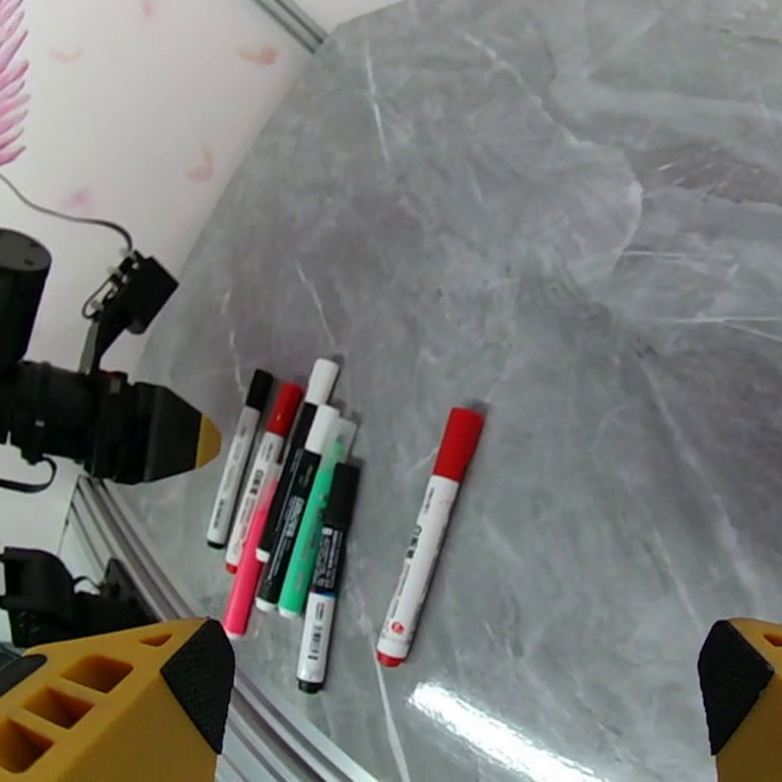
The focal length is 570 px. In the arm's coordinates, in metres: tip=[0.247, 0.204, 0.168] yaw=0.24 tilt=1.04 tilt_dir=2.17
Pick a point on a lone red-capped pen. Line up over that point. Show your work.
Lone red-capped pen: pixel (428, 539)
Going straight down, the gripper lands at: (665, 635)
Error right in the picture ≈ -0.115 m
Error up in the picture ≈ 0.057 m
Picture right, in the arm's axes = (cos(yaw), sin(yaw)) = (cos(0.24), sin(0.24)) = (0.971, 0.238)
Picture up, in the arm's axes = (-sin(yaw), cos(yaw)) = (-0.238, 0.971)
Move = error right × picture right + error up × picture up = -0.115 × (0.971, 0.238) + 0.057 × (-0.238, 0.971) = (-0.125, 0.028) m
Target = tip + move = (0.247, 0.204) + (-0.125, 0.028) = (0.122, 0.232) m
Length of the move = √((-0.125)² + 0.028²) = 0.128 m
Lined up already (within 0.02 m)? 0.128 ≥ 0.02, so no
